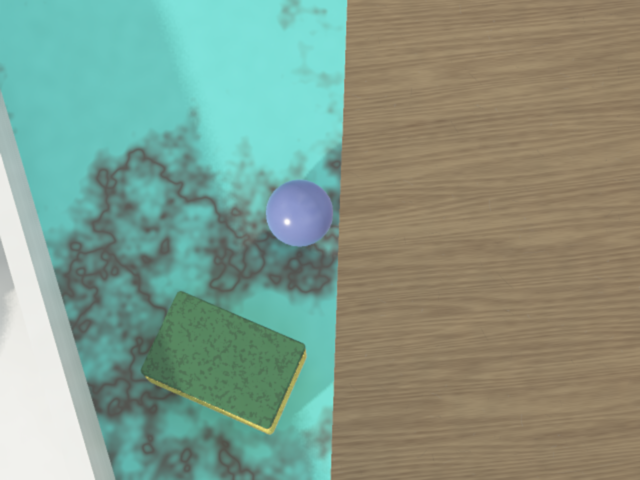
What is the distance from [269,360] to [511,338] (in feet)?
2.999

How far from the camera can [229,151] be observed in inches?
31.26

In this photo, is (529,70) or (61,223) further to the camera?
(529,70)

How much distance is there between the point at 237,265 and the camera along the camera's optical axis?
2.540 ft

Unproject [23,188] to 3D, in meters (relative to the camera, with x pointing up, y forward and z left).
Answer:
(0.033, 0.761, 0.189)

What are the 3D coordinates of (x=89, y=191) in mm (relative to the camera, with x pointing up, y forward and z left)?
(32, 787, 152)

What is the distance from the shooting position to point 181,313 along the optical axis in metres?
0.726

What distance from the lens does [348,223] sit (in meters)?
1.626

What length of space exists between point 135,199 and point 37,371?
128 millimetres

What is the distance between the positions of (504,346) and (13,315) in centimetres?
93.5

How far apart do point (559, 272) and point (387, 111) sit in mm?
325

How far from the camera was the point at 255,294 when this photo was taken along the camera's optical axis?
0.769 m

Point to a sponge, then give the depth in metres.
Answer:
(224, 362), 0.719 metres

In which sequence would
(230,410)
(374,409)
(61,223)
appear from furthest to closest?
(374,409) > (61,223) > (230,410)

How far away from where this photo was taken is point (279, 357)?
719 mm

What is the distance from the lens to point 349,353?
1.581 metres

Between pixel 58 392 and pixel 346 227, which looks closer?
pixel 58 392

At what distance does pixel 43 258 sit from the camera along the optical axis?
747 mm
